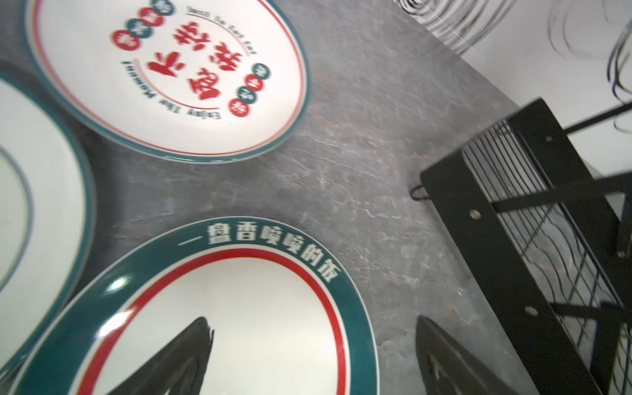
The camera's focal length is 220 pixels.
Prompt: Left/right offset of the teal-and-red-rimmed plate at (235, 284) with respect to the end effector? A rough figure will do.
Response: My estimate is 0.06 meters left.

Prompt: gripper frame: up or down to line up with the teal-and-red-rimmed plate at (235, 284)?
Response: The gripper should go down.

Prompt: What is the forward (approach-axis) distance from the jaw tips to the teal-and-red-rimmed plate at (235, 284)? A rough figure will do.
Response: Still 0.06 meters.

